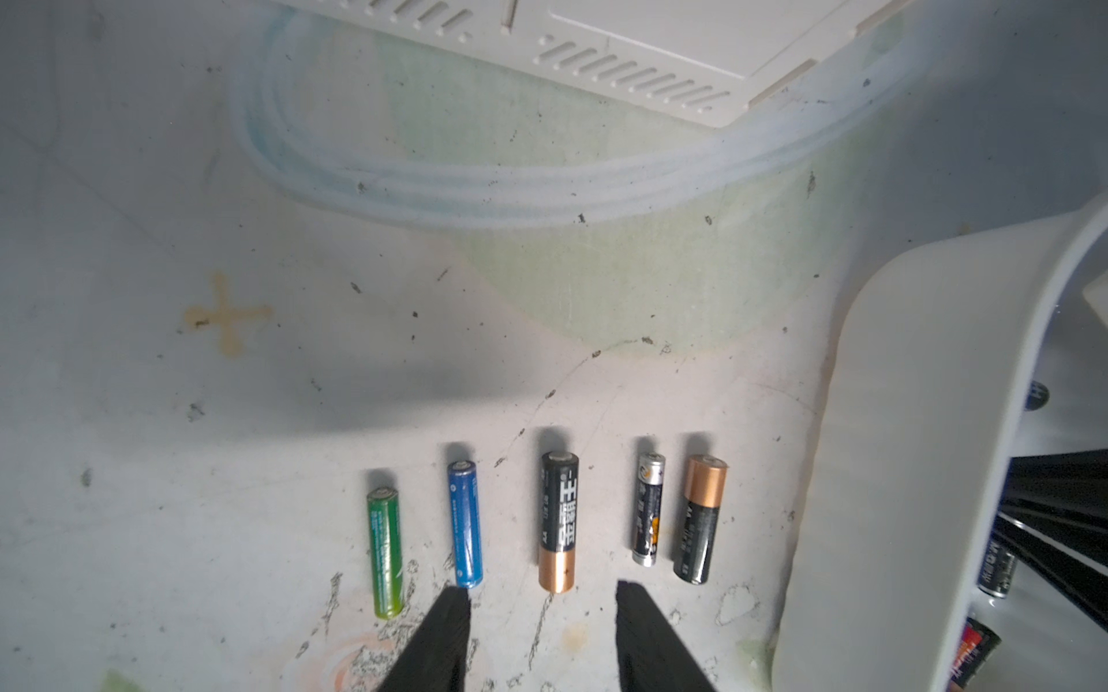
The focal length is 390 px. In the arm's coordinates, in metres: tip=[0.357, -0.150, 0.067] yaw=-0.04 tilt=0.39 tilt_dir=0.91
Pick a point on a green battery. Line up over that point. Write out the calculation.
Green battery: pixel (382, 500)
Where the gripper would land: (509, 484)
Error right in the image ≈ -0.044 m
Error up in the image ≈ 0.002 m
Image right, in the arm's axes = (cos(yaw), sin(yaw)) = (cos(-0.04), sin(-0.04)) = (0.999, -0.040)
Image up, in the arm's axes = (-sin(yaw), cos(yaw)) = (0.040, 0.999)
Move = error right × image right + error up × image up = -0.044 × (0.999, -0.040) + 0.002 × (0.040, 0.999) = (-0.044, 0.004) m
Goal = tip + move = (0.357, -0.150) + (-0.044, 0.004) = (0.313, -0.146) m
Length of the move = √((-0.044)² + 0.004²) = 0.044 m
Lined up already (within 0.02 m)? 0.044 ≥ 0.02, so no
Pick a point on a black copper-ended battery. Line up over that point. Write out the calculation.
Black copper-ended battery: pixel (706, 469)
Where the gripper would land: (509, 484)
Error right in the image ≈ 0.077 m
Error up in the image ≈ 0.003 m
Image right, in the arm's axes = (cos(yaw), sin(yaw)) = (cos(-0.04), sin(-0.04)) = (0.999, -0.040)
Image up, in the arm's axes = (-sin(yaw), cos(yaw)) = (0.040, 0.999)
Move = error right × image right + error up × image up = 0.077 × (0.999, -0.040) + 0.003 × (0.040, 0.999) = (0.077, 0.000) m
Goal = tip + move = (0.357, -0.150) + (0.077, 0.000) = (0.434, -0.150) m
Length of the move = √(0.077² + 0.000²) = 0.077 m
Lined up already (within 0.02 m)? 0.077 ≥ 0.02, so no
